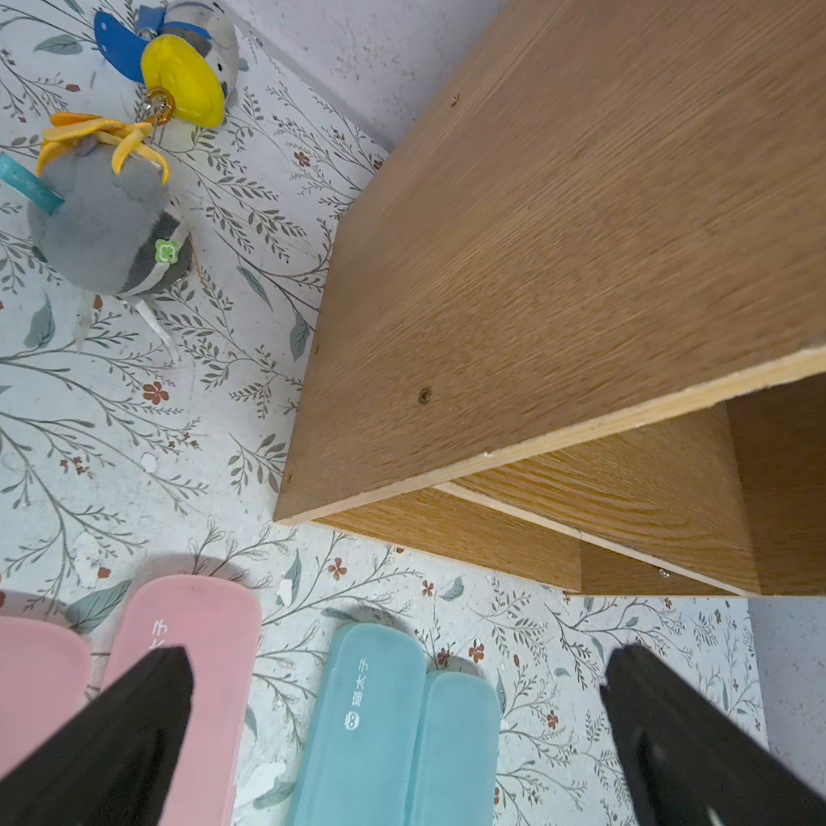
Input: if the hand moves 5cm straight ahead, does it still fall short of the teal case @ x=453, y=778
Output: yep
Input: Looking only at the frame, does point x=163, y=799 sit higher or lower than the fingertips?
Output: lower
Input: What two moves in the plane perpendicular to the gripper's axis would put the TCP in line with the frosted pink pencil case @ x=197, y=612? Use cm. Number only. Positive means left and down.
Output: (11.8, 12.2)
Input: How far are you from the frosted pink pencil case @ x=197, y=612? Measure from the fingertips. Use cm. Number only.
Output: 20.8
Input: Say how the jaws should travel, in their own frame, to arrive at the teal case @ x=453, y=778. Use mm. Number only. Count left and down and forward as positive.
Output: (-31, 284, 121)
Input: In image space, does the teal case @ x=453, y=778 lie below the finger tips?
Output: yep
